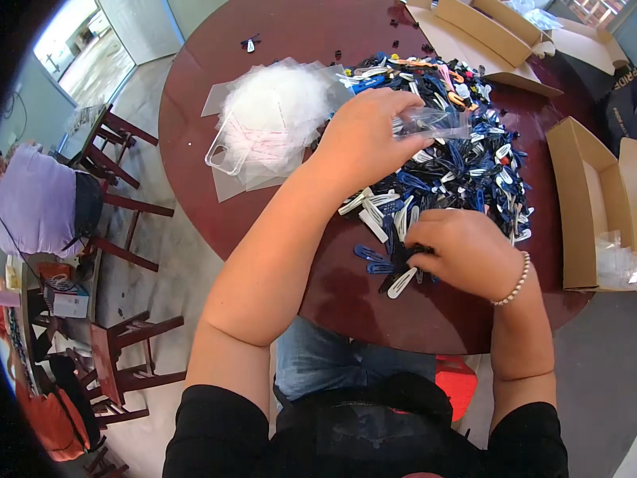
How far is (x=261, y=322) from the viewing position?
9.45 inches

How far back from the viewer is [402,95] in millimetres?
194

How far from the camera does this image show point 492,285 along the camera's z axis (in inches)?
6.85

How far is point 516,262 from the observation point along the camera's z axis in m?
0.17

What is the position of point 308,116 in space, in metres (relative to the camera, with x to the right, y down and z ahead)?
(-0.019, -0.168, 0.310)

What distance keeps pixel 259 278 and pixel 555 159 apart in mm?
523

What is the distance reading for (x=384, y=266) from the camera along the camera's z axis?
0.29 meters

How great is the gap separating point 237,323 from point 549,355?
37.1 centimetres

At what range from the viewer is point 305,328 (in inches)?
19.82

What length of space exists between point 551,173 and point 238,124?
1.868ft

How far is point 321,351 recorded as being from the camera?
0.48 m

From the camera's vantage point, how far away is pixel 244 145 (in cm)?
31.7

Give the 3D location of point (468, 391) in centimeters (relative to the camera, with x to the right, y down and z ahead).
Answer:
(60.5, 65.8, 74.6)

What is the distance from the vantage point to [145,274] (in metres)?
1.15

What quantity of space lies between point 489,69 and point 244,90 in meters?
0.56

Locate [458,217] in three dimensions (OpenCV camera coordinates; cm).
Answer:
(12.7, -2.0, 19.8)
